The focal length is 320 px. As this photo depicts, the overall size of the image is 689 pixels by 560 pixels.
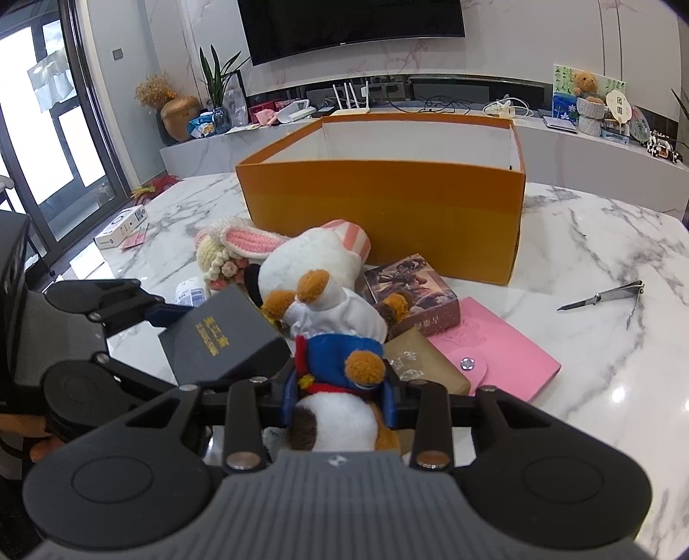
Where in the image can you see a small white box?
(121, 226)

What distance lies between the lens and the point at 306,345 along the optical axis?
0.119m

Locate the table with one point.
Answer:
[603,259]

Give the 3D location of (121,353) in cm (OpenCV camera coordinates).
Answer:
(-25.0, 7.4, 29.3)

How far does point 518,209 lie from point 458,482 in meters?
0.236

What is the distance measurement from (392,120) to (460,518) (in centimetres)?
48.5

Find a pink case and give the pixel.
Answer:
(495, 349)

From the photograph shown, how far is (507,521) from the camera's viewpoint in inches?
1.44

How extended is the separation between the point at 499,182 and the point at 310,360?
0.199 m

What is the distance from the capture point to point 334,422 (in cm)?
9.9

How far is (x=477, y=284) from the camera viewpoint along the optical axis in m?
0.292

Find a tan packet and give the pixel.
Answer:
[422, 362]

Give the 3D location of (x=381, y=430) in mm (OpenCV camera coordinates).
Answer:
(13, 50, 105)

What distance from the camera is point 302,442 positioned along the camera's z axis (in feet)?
0.321

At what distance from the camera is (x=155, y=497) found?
1.56 inches

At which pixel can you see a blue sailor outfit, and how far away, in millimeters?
[340, 345], 115 millimeters

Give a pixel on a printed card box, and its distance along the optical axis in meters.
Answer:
(409, 289), 0.244 meters

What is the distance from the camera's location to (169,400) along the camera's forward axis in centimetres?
7.8

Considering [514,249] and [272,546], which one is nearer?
[272,546]

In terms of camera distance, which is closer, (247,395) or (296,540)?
(296,540)

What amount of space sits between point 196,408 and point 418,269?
216 mm

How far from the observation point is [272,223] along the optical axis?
340 millimetres
